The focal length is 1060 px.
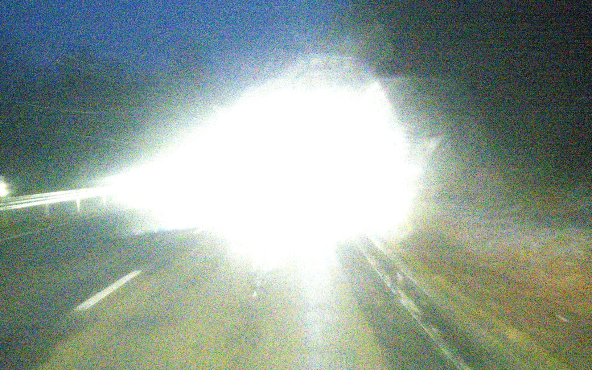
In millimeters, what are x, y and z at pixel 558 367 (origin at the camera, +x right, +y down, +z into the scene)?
(1859, 1302, 7433)

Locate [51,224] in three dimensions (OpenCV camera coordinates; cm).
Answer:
(-575, 103, 2500)

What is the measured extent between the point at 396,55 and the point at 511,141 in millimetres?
20895

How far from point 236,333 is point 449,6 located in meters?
27.3

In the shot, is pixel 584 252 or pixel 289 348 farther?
pixel 584 252

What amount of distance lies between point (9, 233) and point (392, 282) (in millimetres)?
10598

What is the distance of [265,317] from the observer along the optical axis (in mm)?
10847

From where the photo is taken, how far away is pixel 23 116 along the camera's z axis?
7567 centimetres

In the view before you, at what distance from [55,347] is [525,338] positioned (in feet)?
12.9

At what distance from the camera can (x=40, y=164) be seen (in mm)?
24632

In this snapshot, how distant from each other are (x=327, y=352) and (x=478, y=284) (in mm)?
4105

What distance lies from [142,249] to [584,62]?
12218mm

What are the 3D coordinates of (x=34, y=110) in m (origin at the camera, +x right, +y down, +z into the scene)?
(-18.49, -5.04, 75.26)

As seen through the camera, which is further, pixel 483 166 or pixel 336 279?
pixel 483 166

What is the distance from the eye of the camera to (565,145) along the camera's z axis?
78.8 ft

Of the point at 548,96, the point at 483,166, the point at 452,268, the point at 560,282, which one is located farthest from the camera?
the point at 483,166

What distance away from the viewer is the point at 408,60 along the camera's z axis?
46557mm

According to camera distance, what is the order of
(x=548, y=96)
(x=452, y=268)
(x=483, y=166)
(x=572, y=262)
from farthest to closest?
(x=483, y=166), (x=548, y=96), (x=452, y=268), (x=572, y=262)

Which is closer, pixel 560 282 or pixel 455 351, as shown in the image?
pixel 455 351

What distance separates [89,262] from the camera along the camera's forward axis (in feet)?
53.1

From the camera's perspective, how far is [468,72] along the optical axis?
39417mm

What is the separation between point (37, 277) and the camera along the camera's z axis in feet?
47.7

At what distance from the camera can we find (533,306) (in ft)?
35.0
